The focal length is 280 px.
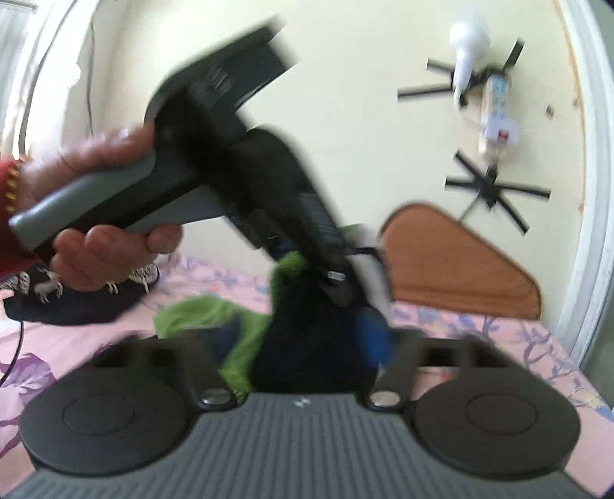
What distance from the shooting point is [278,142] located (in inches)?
4.39

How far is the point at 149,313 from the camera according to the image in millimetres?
395

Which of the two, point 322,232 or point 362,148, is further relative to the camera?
point 362,148

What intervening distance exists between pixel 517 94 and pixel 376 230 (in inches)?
16.44

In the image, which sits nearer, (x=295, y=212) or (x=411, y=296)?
(x=295, y=212)

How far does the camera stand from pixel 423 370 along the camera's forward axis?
0.223 ft

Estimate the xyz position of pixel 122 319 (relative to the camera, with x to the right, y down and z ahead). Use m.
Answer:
(-0.265, 0.107, 0.361)

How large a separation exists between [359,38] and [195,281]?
1.978 ft

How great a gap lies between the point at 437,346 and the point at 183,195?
0.380ft

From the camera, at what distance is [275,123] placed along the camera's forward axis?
21.56 inches

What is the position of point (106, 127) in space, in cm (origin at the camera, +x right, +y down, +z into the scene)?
(-62.0, -38.7, 70.8)

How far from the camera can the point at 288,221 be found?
4.99 inches

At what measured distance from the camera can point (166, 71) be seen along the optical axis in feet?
1.99

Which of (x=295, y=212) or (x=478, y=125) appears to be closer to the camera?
(x=295, y=212)

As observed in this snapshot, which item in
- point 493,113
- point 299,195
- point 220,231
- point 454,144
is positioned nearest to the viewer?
point 299,195

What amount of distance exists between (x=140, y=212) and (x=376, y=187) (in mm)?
461

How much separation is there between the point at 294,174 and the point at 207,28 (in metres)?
0.73

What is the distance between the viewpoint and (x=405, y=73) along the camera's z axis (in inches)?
17.66

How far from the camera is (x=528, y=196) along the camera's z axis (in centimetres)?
41.2

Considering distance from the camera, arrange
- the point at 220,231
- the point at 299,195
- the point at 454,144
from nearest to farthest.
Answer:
the point at 299,195 → the point at 454,144 → the point at 220,231

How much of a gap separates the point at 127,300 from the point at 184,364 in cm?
41.1

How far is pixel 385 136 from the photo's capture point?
48.7 cm

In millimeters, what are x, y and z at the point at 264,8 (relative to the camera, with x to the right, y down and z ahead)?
(-83, -566, 498)
